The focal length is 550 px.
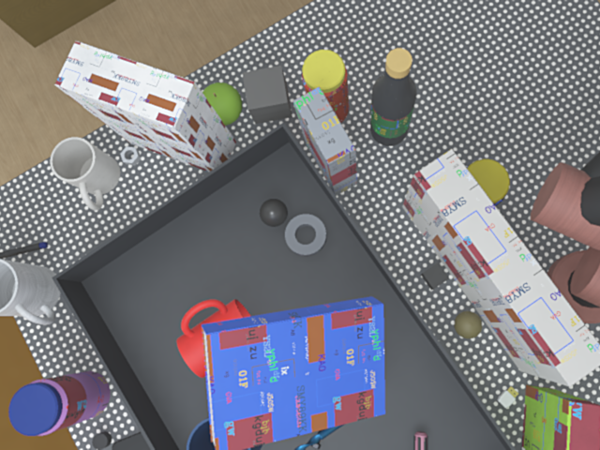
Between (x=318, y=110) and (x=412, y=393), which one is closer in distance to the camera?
(x=318, y=110)

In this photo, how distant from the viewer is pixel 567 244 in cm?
80.3

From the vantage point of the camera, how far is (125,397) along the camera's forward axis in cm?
76.4

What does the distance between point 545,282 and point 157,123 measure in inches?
19.35

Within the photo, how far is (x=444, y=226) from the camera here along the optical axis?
66.9 cm

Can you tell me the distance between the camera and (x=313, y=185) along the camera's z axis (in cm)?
85.9

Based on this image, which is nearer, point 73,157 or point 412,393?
point 412,393

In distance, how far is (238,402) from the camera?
65.2 cm

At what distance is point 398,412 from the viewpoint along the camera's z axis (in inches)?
30.98

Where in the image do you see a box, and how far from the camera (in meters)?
(500,274), 0.620 meters

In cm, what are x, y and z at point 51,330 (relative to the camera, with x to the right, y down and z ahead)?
(-38.3, 16.3, 86.8)

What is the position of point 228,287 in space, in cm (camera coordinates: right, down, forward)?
(-10.9, 9.5, 84.6)

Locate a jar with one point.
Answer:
(58,402)

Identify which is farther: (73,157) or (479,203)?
(73,157)

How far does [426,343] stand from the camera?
0.799m

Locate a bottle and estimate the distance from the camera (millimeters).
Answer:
(393, 99), 701 millimeters

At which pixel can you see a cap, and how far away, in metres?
[101,441], 0.814 metres

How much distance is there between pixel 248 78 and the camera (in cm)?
83.9

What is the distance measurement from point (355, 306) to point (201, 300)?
271mm

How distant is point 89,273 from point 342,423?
1.467ft

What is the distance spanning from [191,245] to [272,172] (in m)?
0.170
